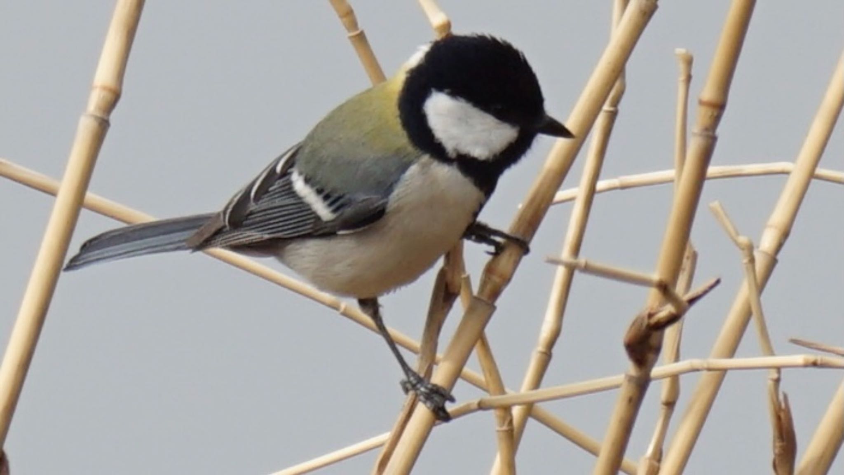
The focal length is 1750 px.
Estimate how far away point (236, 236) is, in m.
0.469
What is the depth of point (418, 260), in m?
0.434
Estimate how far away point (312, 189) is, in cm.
46.5
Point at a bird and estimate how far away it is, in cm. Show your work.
Pixel: (376, 181)
Edge pixels: (68, 270), (541, 97)
Span in the image = √((541 − 68)² + (270 − 97)²) = 504 px
Real span ≈ 12.7 cm
Distance = focal length × real span ÷ span in the image = 1750 × 12.7 ÷ 504 = 44.1 cm
